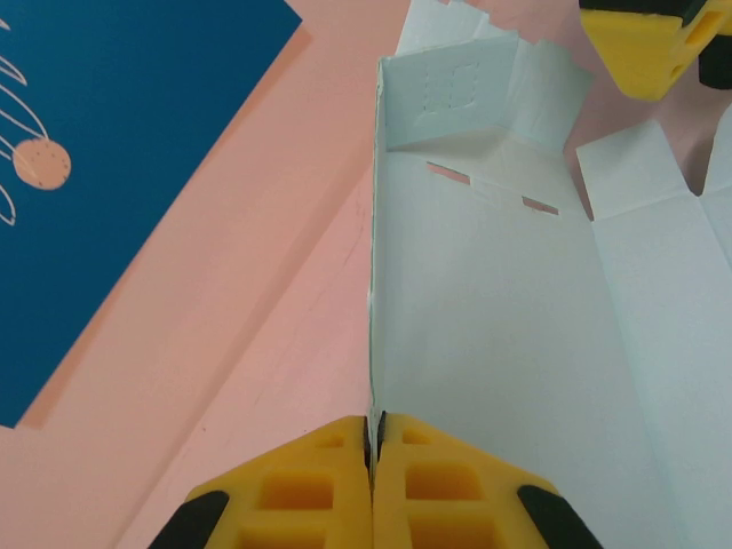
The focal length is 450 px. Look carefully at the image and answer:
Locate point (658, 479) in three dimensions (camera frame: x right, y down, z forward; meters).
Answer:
(0.090, 0.063, 0.137)

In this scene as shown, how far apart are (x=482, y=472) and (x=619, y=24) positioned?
148 mm

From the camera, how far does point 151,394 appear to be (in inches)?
15.63

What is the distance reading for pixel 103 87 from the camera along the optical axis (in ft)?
1.100

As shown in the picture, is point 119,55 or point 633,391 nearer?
point 633,391

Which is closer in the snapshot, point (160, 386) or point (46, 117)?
point (46, 117)

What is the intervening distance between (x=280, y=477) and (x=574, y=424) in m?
0.105

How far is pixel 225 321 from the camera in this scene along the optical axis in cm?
41.7

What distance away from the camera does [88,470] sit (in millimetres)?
384

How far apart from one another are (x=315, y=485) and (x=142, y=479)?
0.418 m

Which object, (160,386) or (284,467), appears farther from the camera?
(160,386)

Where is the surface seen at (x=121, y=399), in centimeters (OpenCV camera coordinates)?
(-21.2, 10.9, 38.6)

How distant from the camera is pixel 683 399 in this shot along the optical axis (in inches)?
5.64

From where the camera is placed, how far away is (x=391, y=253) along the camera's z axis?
0.157m

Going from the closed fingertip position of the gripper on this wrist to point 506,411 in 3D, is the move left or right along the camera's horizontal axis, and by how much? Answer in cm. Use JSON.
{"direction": "right", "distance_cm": 4.1}

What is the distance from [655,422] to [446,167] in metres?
0.117

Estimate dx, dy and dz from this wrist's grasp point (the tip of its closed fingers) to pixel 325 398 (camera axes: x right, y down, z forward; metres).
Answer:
(-0.030, 0.050, 0.212)

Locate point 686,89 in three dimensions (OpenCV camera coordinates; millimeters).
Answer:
(164, -94, 228)

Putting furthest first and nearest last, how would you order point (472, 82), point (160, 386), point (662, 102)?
point (160, 386), point (662, 102), point (472, 82)

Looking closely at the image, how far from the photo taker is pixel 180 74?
0.359 metres

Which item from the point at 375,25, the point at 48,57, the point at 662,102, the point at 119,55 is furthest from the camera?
the point at 375,25

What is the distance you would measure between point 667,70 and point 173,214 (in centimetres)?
35.0

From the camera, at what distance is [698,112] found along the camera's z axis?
217mm

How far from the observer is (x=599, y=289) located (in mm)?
171

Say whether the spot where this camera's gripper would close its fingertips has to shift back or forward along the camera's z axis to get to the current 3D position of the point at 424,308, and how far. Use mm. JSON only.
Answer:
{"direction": "forward", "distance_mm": 55}

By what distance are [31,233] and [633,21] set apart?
15.26 inches

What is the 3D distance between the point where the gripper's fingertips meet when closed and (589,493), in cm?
7.7
